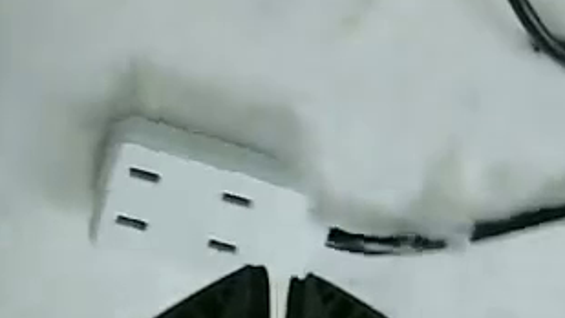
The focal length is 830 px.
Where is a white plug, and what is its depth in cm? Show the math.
Position in the image: (185, 194)
Endpoints: (101, 178), (310, 215)
Size in pixels = sqrt((310 - 101)**2 + (215 - 178)**2) = 212 px
True size ~ 5.3 cm
Depth = focal length * true size / size in pixels = 830 * 5.3 / 212 = 20.8 cm
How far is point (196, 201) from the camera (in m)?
0.206
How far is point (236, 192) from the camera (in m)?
0.210
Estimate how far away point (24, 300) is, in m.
0.216
